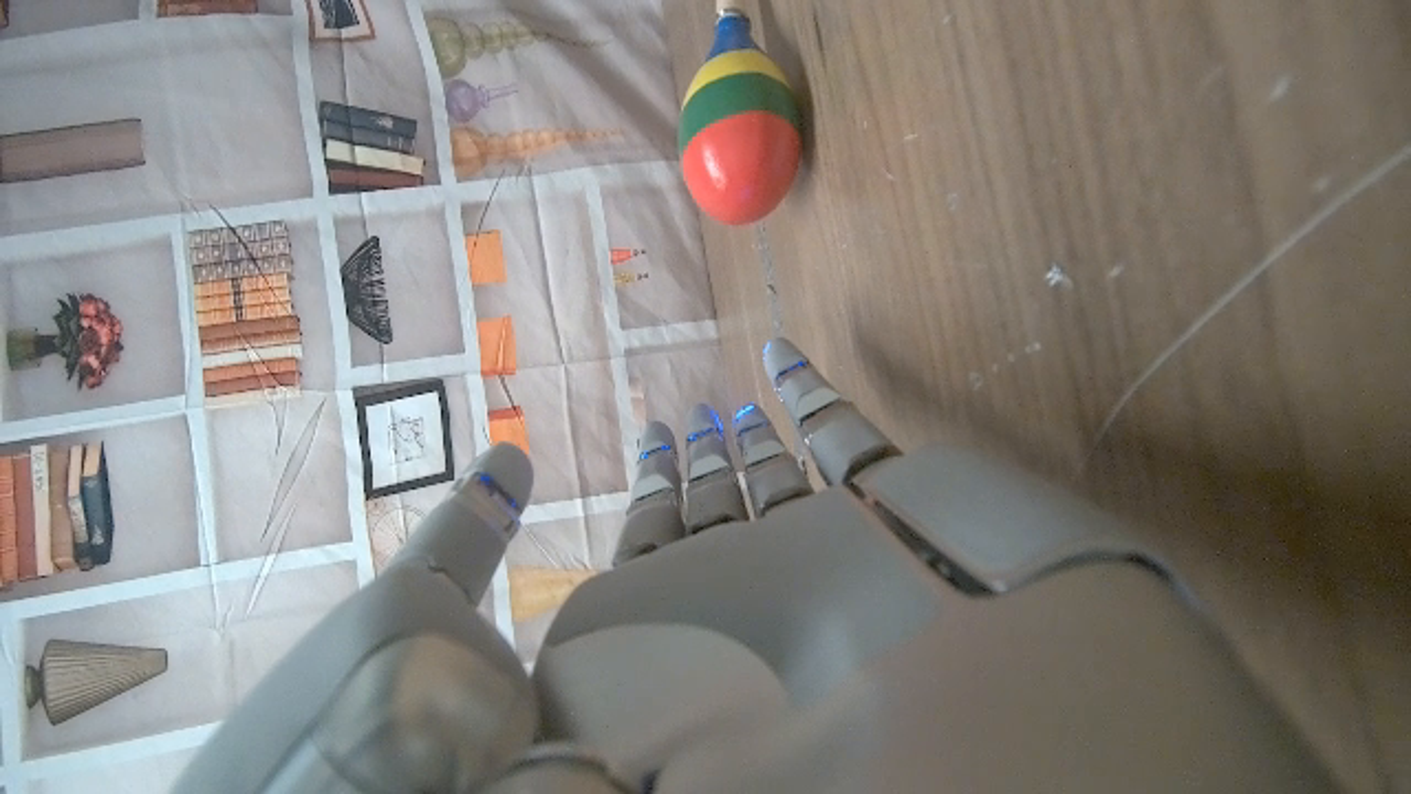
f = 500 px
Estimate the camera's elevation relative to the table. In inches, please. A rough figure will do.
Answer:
3
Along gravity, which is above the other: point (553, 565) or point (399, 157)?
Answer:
point (399, 157)
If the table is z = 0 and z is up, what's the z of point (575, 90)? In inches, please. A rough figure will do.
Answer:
5
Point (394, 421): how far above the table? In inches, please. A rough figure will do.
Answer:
14
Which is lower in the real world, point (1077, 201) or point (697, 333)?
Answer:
point (1077, 201)
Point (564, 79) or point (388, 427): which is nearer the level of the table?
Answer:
point (564, 79)
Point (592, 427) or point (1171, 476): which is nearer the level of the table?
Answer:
point (1171, 476)
